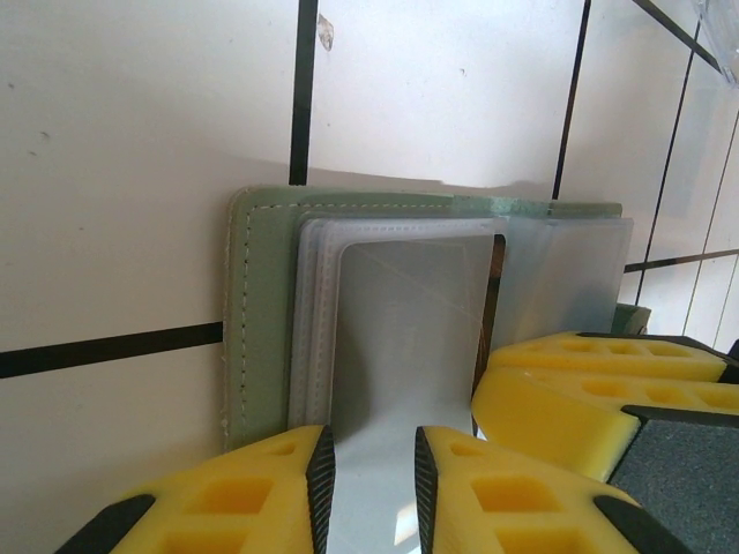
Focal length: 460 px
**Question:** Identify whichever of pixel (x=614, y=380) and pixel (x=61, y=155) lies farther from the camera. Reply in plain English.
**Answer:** Looking at pixel (x=614, y=380) and pixel (x=61, y=155), the one further back is pixel (x=614, y=380).

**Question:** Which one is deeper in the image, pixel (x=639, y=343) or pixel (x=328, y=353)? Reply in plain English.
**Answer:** From the camera's viewpoint, the farther of pixel (x=328, y=353) and pixel (x=639, y=343) is pixel (x=639, y=343).

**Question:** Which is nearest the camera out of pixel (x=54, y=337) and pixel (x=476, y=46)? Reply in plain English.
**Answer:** Weighing pixel (x=54, y=337) against pixel (x=476, y=46) for camera distance, the nearer is pixel (x=54, y=337).

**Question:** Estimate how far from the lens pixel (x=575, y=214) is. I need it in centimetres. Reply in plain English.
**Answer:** From where the picture was taken, pixel (x=575, y=214) is about 16.0 centimeters away.

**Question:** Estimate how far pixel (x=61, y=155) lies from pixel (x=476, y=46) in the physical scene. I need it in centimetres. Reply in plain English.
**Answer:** As the crow flies, pixel (x=476, y=46) to pixel (x=61, y=155) is 9.3 centimeters.

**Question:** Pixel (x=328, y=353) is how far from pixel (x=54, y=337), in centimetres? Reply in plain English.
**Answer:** From pixel (x=54, y=337) to pixel (x=328, y=353) it is 4.4 centimeters.

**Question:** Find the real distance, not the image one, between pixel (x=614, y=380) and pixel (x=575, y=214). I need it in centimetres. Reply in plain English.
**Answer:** Pixel (x=614, y=380) and pixel (x=575, y=214) are 7.0 centimeters apart.

